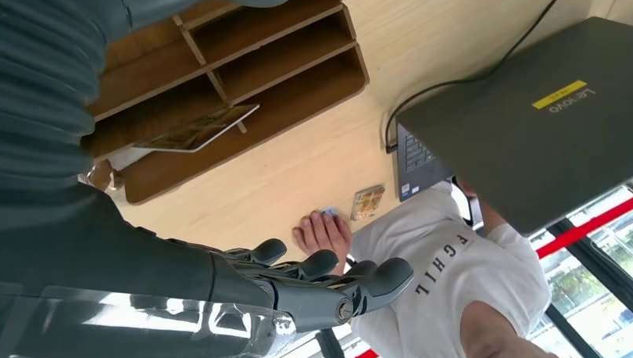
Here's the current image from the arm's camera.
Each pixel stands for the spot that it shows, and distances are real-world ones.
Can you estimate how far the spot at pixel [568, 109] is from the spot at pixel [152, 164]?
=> Approx. 479 mm.
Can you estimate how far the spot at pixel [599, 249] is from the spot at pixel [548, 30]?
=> Approx. 3838 mm.
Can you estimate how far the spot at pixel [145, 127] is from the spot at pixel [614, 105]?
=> Approx. 511 mm.
